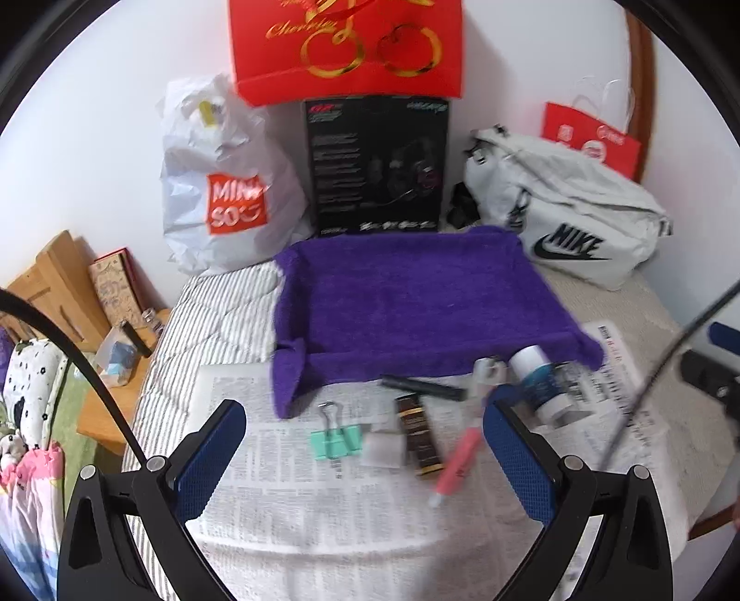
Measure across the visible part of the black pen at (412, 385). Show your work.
Physical span ~ 8.1 cm
Edge pixels: (380, 379), (467, 396)
Span in the image = sqrt((467 - 380)**2 + (396 - 379)**2) = 89 px
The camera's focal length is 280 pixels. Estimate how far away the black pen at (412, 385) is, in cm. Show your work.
Depth = focal length * physical span / span in the image = 280 * 8.1 / 89 = 25.5 cm
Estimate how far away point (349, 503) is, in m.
0.191
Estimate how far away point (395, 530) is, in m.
0.173
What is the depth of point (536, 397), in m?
0.224
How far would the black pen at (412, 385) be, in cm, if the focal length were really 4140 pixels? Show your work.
Depth = focal length * physical span / span in the image = 4140 * 8.1 / 89 = 376.8 cm
